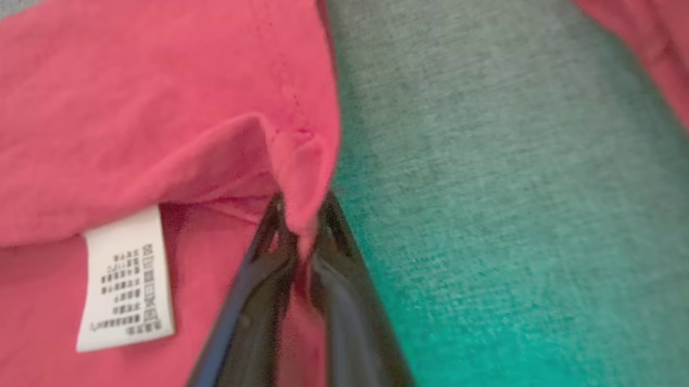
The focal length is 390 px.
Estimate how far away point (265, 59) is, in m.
0.105
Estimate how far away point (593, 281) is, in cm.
8.5
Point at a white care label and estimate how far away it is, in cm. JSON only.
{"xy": [128, 305], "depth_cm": 10.2}
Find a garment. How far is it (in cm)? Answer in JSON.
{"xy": [139, 97], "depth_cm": 11.4}
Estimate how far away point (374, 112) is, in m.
0.103
